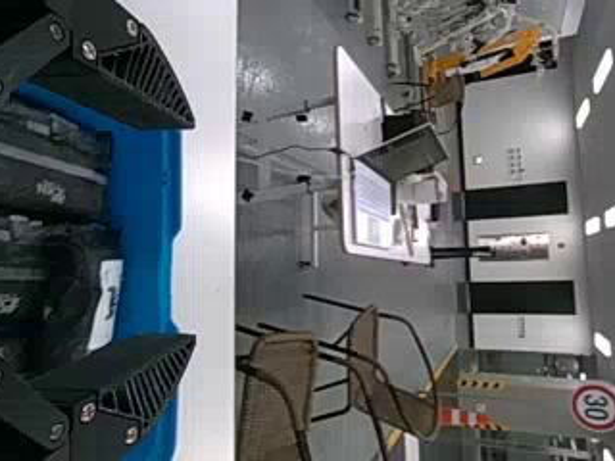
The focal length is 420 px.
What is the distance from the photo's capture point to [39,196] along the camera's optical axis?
30.5 cm

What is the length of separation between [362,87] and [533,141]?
22.749 feet

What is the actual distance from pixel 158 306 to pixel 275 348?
952 millimetres

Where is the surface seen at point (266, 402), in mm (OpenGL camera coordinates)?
(-119, -508, -1245)

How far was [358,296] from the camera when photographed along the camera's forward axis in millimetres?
3201

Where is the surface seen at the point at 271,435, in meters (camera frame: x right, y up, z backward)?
(-0.107, -0.632, -1.298)

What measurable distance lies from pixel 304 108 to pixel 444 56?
5601mm

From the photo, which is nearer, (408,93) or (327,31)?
(327,31)

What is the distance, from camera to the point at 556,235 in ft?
23.075

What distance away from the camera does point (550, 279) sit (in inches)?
280.76

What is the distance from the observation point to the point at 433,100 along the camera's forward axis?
4373 mm

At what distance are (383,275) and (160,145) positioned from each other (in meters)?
3.623

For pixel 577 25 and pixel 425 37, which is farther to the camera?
pixel 577 25

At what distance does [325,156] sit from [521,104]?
5.856 meters

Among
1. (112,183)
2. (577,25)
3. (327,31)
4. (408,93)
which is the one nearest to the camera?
(112,183)

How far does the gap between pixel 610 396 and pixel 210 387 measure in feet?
15.220

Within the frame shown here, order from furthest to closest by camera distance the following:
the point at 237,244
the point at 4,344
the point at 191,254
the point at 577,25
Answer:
the point at 577,25 > the point at 237,244 > the point at 191,254 > the point at 4,344

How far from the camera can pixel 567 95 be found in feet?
22.249

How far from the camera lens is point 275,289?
2135mm

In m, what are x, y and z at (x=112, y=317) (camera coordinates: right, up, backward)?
(-0.163, -0.074, -0.364)

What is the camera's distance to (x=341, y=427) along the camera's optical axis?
2938mm

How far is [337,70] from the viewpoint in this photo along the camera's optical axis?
116.9cm

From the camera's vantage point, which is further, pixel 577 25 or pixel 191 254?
pixel 577 25
